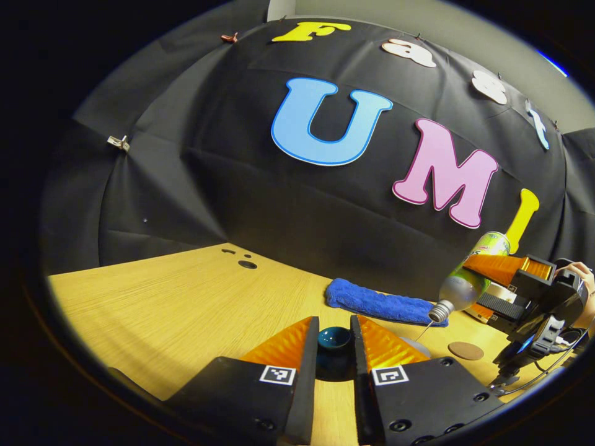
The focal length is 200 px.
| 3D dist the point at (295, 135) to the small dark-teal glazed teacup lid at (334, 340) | 60.6 centimetres. |
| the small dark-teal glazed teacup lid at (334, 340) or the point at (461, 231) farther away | The point at (461, 231). |
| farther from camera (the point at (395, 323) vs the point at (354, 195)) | The point at (354, 195). |
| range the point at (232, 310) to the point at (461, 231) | 70.9 centimetres. |
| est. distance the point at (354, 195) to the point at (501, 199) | 60.3 centimetres. |
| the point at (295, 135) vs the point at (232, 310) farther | The point at (295, 135). |
